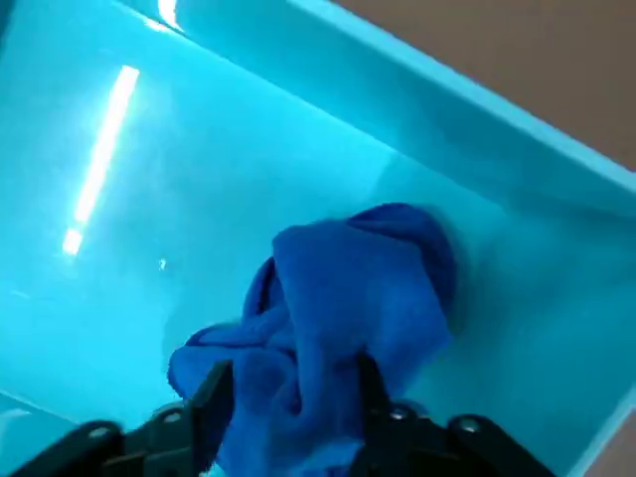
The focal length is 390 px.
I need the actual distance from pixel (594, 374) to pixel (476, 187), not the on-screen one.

~0.096 m

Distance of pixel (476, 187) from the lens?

~0.189 m

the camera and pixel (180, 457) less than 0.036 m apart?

no

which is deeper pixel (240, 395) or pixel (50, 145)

pixel (50, 145)

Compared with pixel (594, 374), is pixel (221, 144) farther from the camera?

yes

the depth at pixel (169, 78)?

~0.187 m

